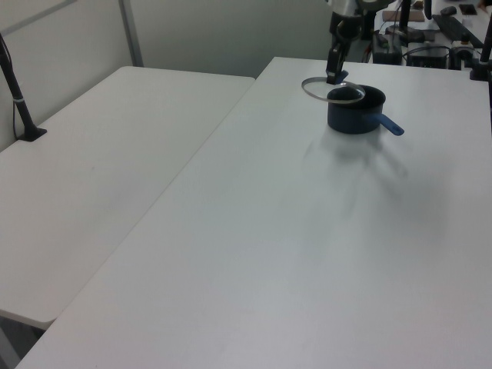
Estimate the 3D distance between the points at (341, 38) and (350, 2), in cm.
8.9
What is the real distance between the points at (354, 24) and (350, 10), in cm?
4.1
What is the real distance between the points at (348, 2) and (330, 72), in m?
0.179
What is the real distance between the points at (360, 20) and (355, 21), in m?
0.017
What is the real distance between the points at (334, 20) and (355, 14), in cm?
5.7
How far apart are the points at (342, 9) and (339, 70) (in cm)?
19.3
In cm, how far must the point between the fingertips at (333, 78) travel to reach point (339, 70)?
3.2
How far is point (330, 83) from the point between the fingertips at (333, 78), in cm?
3.4
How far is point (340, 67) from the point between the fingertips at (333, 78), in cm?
3.8
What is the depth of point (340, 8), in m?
1.098
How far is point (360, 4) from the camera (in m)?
0.990
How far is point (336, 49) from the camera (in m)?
1.145
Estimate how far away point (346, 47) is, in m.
1.169
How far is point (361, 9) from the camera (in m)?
1.095
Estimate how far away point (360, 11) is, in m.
1.091
